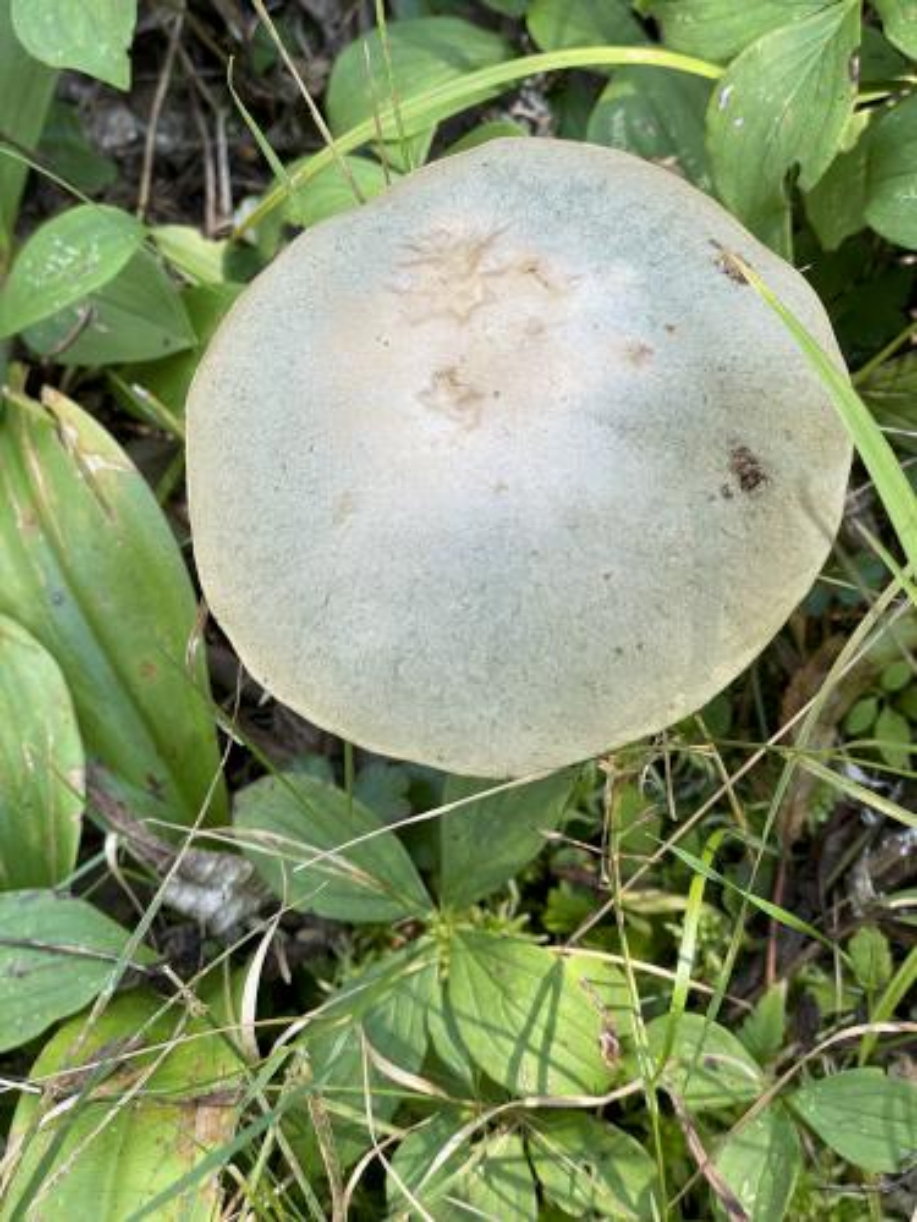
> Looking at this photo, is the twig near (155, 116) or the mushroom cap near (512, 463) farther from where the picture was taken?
twig
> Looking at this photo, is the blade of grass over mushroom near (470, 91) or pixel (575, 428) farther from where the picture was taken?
blade of grass over mushroom near (470, 91)
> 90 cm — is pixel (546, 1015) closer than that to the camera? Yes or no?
Yes
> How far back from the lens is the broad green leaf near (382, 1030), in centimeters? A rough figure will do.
41
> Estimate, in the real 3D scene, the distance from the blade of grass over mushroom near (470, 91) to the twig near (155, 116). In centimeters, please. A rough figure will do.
13
